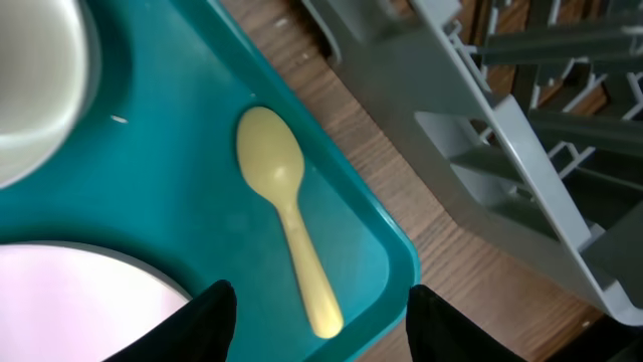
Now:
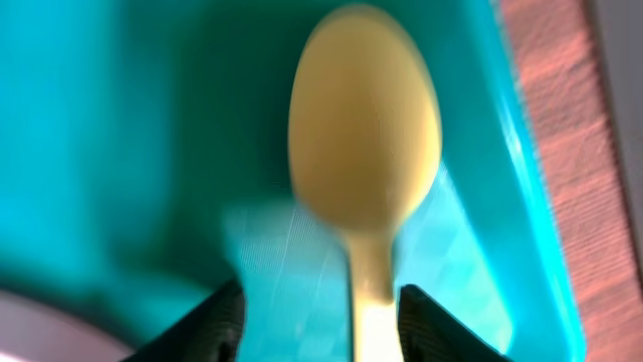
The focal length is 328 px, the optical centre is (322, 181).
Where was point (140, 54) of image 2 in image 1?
[177, 136]
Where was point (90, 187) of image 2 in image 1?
[157, 194]
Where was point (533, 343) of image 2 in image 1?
[397, 256]
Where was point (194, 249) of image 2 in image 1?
[204, 220]
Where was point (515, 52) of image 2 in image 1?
[328, 111]
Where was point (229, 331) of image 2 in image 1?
on the gripper
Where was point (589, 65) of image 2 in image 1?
[363, 111]
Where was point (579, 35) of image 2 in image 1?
[352, 101]
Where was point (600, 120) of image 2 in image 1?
[380, 132]
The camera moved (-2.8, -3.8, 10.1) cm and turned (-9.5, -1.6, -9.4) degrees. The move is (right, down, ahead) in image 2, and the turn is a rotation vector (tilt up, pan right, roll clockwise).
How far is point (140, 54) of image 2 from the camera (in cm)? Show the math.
In image 1: (177, 136)
Lens distortion: small
With the camera's turn undone = (177, 136) rotated by (9.5, 1.6, 9.4) degrees = (196, 56)
Parallax in x = 196 - 140 = 56 px
Pixels from centre = 196 - 322 = -126 px
Depth = (focal length × move right - pixels from centre × move ahead) / parallax = (328 × (-2.8) - (-126) × 10.1) / 56 = (-918.4 - (-1272.6)) / 56 = 354.2 / 56 = 6.3 cm
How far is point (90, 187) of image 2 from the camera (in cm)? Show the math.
In image 1: (157, 194)
Lens distortion: small
With the camera's turn undone = (157, 194) rotated by (9.5, 1.6, 9.4) degrees = (171, 113)
Parallax in x = 171 - 90 = 81 px
Pixels from centre = 171 - 322 = -151 px
Depth = (focal length × move right - pixels from centre × move ahead) / parallax = (328 × (-2.8) - (-151) × 10.1) / 81 = (-918.4 - (-1525.1)) / 81 = 606.7 / 81 = 7.5 cm
